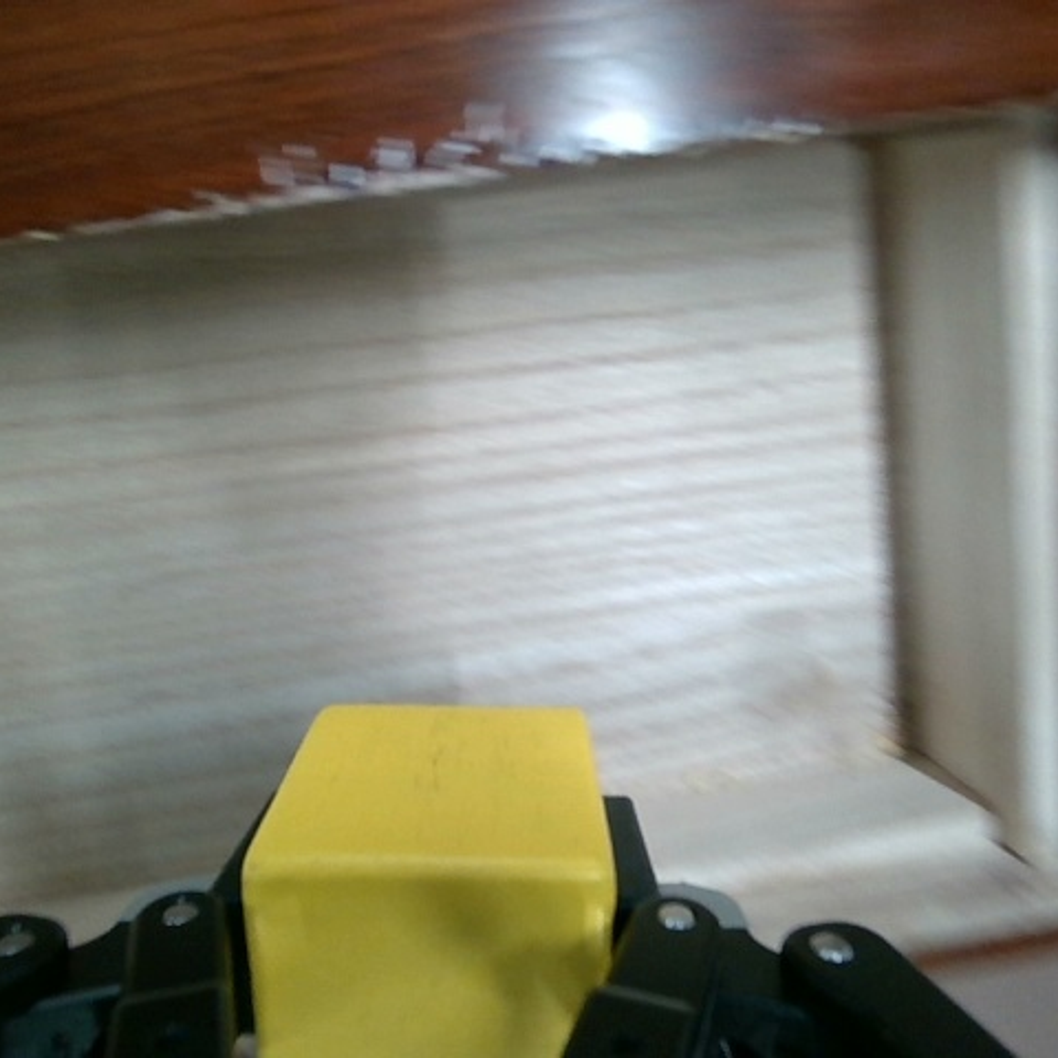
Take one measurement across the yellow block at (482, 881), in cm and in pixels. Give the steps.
True size ≈ 4.9 cm
Edges: (243, 881), (613, 881)
Size in pixels = 613 - 243 = 370 px
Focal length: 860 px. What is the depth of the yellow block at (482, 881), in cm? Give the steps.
Depth = focal length · true size / size in pixels = 860 · 4.9 / 370 = 11.4 cm
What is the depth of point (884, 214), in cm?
23.6
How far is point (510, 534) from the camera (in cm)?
24.0
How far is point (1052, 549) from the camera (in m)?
0.218
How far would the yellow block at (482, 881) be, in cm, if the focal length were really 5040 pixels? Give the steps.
Depth = focal length · true size / size in pixels = 5040 · 4.9 / 370 = 66.7 cm
